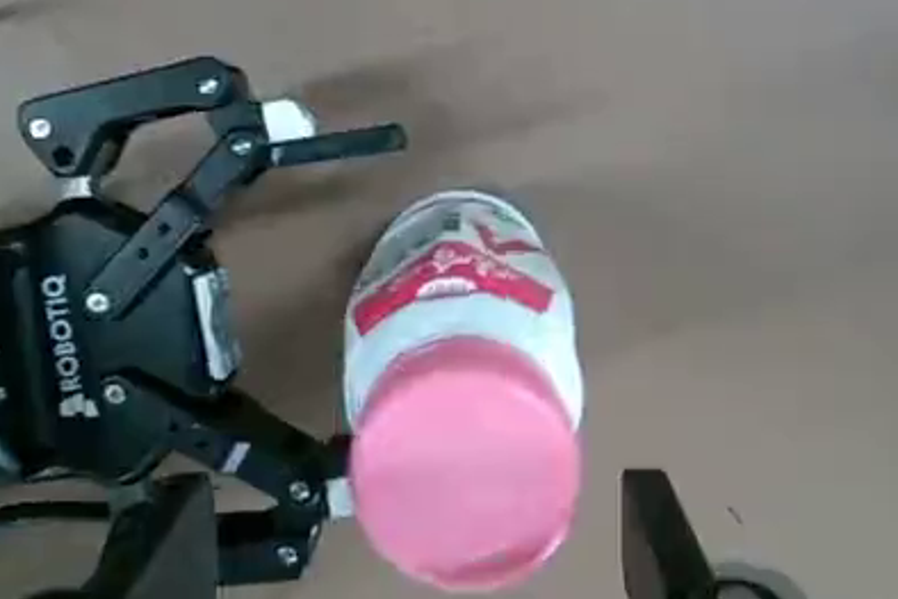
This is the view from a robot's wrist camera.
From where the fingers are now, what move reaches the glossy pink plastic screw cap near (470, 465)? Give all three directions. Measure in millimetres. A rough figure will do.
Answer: right by 8, then up by 10, then back by 10
